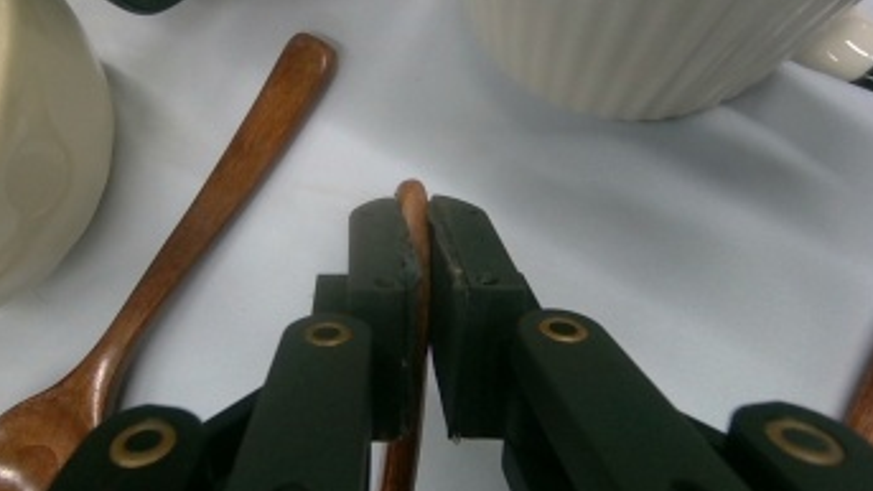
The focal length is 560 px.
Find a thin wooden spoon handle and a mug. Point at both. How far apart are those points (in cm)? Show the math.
Thin wooden spoon handle: pixel (301, 72), depth ~ 15.3 cm
Mug: pixel (647, 1), depth ~ 8.4 cm
Difference in the image plane ~ 6.1 cm
Depth difference = 15.3 - 8.4 = 6.9 cm
Distance = sqrt(difference in the image plane**2 + depth difference**2) = sqrt(6.1**2 + 6.9**2) = 9.2 cm
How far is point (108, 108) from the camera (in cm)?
15.1
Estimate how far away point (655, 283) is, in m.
0.130
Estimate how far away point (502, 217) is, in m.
0.141
